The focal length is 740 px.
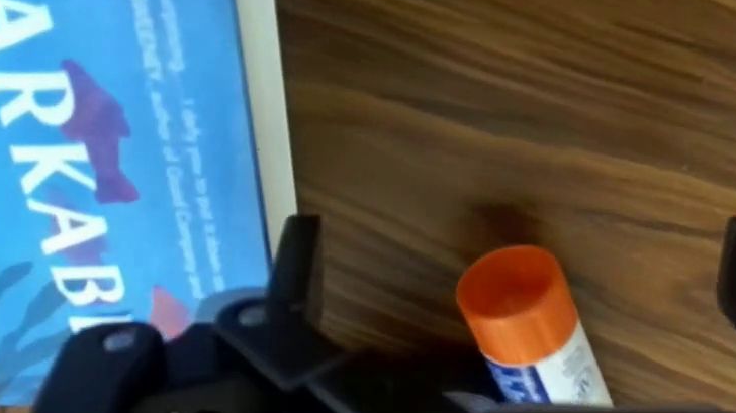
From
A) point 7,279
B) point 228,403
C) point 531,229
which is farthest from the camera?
point 531,229

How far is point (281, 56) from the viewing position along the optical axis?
162mm

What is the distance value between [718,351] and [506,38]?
0.112 metres

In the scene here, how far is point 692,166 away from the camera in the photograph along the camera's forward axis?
6.83 inches

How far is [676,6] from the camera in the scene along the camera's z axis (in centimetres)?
15.3

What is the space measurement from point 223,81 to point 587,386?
11.4cm

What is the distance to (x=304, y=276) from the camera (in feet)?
0.432

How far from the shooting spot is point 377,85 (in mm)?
165

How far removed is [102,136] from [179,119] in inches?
0.58

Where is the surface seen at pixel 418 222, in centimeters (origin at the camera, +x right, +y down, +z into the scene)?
(1.3, 0.4, 18.5)

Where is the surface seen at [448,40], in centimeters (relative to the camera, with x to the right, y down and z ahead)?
(1.7, -3.6, 15.9)

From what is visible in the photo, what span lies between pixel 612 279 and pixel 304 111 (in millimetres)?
91

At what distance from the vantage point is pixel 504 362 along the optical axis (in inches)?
6.76

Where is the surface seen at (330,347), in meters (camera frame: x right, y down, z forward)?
(-0.005, 0.020, 0.106)

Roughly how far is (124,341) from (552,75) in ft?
0.344

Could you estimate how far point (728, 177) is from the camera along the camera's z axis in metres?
0.174

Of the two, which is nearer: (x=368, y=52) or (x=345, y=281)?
(x=368, y=52)

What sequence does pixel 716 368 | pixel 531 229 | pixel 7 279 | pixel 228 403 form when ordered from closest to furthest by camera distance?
pixel 228 403, pixel 7 279, pixel 531 229, pixel 716 368

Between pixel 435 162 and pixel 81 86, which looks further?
pixel 435 162

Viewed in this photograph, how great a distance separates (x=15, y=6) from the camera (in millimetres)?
124

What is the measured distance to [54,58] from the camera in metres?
0.129

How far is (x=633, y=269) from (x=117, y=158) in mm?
128

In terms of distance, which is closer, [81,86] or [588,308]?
[81,86]
